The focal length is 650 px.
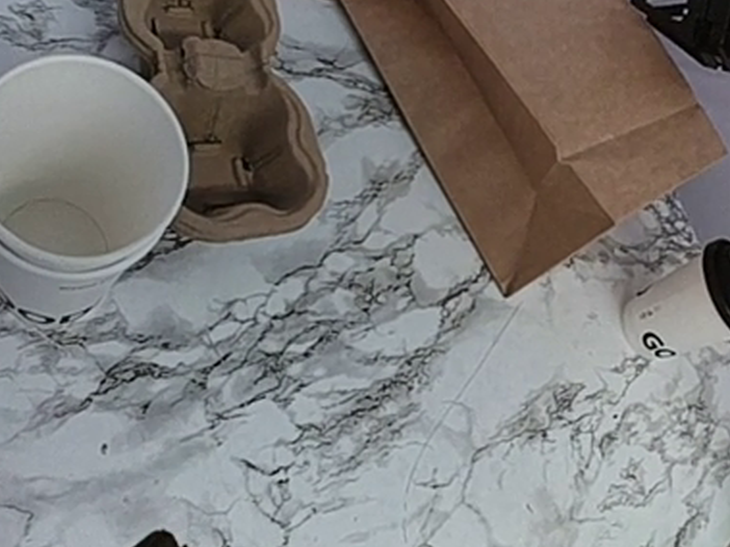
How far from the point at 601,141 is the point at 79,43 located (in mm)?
365

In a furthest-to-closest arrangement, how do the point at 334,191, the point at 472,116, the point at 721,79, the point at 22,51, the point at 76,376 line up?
the point at 721,79 > the point at 472,116 > the point at 334,191 > the point at 22,51 > the point at 76,376

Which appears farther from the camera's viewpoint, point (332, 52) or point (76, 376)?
point (332, 52)

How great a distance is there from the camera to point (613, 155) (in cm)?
43.5

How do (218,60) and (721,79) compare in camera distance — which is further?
(721,79)

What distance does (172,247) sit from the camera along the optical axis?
1.204ft

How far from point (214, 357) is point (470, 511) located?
189 millimetres

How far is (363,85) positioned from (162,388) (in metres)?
0.282

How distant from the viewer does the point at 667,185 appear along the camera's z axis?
1.483 feet

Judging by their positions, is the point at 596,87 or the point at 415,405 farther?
the point at 596,87

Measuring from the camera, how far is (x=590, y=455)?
18.50 inches

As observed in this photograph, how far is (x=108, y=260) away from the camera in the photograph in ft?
0.730

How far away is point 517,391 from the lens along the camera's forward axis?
45.8cm

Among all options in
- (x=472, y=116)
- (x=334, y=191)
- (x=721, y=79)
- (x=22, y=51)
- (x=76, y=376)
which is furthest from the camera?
(x=721, y=79)

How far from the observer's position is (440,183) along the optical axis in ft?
1.631

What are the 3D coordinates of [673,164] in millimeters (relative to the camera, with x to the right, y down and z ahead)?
(246, -86, 475)

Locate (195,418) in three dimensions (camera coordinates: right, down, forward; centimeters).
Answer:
(-9.2, 7.8, 33.8)

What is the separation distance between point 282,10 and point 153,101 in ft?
0.880

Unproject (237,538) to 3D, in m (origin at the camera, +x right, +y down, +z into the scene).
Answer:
(-0.070, 0.139, 0.323)

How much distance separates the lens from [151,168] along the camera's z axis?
0.265 metres

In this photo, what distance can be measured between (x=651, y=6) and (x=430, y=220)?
301mm

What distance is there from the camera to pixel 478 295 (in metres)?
0.474

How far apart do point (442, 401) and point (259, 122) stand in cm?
21.3
